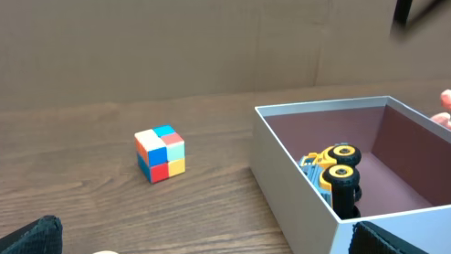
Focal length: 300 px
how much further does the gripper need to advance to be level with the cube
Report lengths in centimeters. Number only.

25.4

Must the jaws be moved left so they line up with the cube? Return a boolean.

true

